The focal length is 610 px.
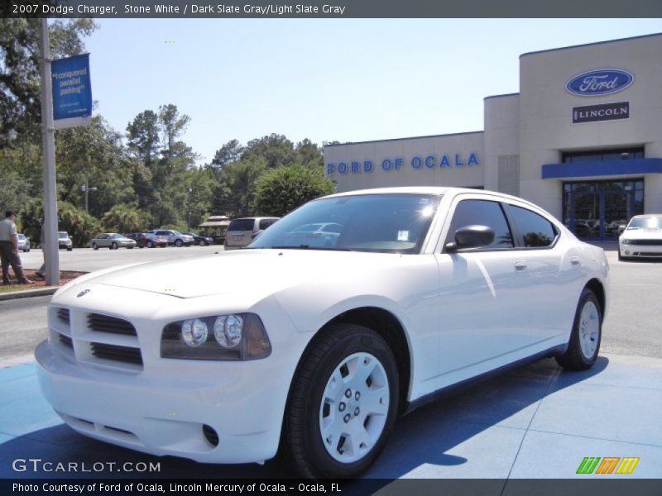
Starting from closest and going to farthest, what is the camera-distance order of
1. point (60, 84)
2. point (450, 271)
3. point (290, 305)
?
point (290, 305), point (450, 271), point (60, 84)

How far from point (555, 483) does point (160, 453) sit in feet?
6.68

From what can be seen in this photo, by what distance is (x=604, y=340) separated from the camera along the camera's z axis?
6898mm

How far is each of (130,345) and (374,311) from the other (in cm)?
128

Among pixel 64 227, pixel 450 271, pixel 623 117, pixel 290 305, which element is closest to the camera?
pixel 290 305

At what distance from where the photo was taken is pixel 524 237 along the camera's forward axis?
487cm

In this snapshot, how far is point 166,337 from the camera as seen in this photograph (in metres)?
2.79

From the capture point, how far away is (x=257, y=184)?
43000mm

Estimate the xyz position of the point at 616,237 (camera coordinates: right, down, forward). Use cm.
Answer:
(1713, -62, 3638)

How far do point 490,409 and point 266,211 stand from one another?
1468 inches

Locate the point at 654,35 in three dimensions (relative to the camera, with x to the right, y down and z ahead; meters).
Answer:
(18.28, -12.01, 34.34)

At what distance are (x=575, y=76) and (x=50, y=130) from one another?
31.7m

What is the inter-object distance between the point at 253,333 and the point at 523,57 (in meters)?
39.1

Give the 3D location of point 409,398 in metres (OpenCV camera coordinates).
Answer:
(0.45, 0.87, 3.50)

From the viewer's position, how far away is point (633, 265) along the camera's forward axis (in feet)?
56.7

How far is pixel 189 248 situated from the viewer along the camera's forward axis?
49562 millimetres

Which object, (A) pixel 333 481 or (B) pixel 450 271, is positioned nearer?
(A) pixel 333 481

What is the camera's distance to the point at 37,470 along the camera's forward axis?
3.37 metres

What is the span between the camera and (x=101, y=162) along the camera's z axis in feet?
57.3

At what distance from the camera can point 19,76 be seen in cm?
1587

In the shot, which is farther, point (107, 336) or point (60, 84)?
point (60, 84)

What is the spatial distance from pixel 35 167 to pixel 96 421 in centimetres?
2024
